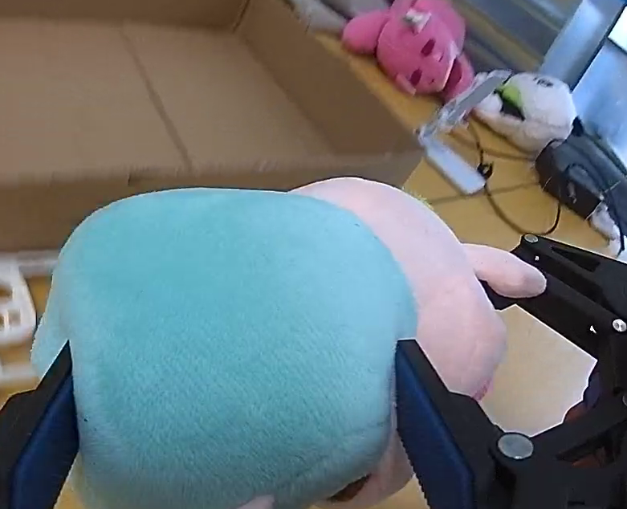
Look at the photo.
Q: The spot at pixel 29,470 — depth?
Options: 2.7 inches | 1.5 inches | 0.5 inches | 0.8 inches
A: 2.7 inches
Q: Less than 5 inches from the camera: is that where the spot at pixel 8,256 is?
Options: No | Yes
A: No
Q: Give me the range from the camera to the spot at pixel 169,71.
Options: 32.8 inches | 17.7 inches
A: 17.7 inches
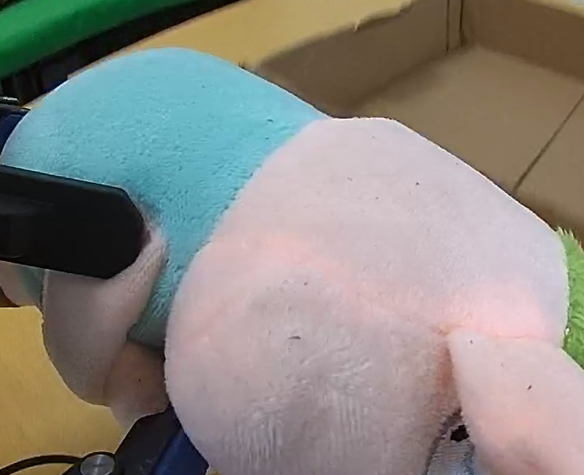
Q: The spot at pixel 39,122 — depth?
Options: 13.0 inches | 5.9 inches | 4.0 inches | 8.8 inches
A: 4.0 inches
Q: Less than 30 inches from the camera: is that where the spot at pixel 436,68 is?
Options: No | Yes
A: Yes
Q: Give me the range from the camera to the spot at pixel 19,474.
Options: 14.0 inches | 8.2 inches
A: 8.2 inches
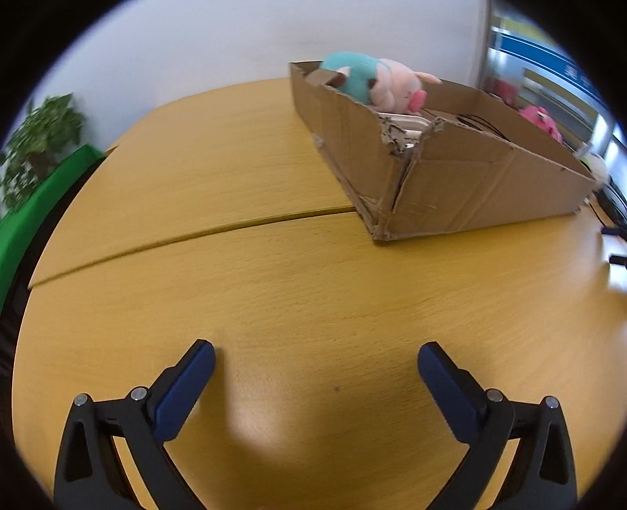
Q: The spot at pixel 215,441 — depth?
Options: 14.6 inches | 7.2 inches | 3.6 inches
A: 3.6 inches
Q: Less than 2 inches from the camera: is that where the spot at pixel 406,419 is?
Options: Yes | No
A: No
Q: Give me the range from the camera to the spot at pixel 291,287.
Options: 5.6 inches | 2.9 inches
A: 5.6 inches
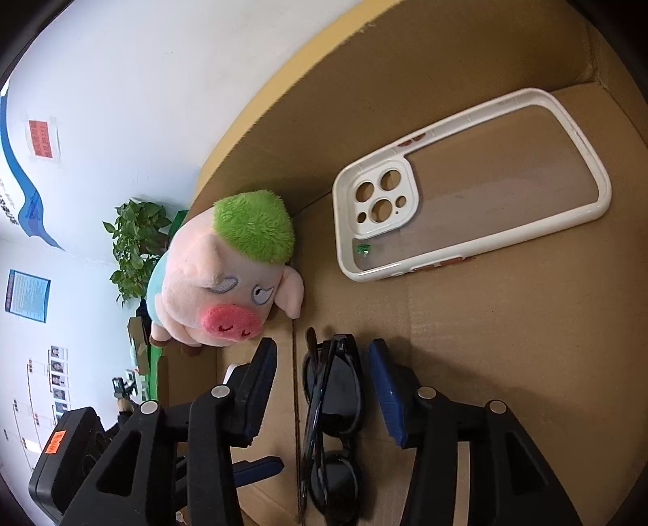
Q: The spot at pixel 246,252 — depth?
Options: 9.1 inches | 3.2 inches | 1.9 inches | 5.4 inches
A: 5.4 inches
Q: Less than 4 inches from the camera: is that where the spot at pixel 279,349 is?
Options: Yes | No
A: No
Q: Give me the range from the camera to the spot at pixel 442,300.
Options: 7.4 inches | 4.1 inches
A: 4.1 inches
